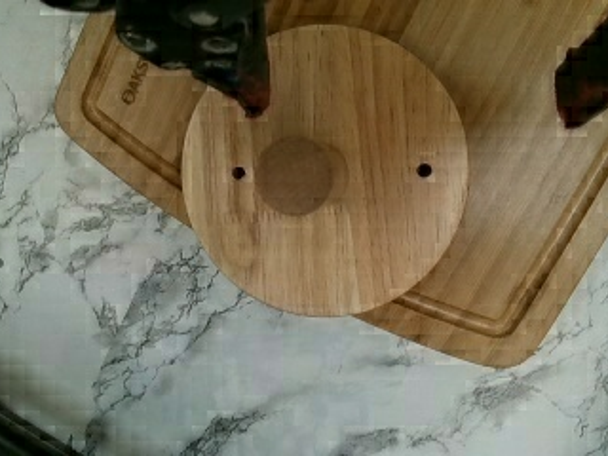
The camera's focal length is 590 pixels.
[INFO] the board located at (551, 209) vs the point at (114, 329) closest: the board located at (551, 209)
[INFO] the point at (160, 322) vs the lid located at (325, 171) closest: the lid located at (325, 171)
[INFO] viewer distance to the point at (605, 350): 31.6 cm
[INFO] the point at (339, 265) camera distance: 29.1 cm
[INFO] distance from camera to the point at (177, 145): 32.3 cm
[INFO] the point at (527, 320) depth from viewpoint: 30.3 cm
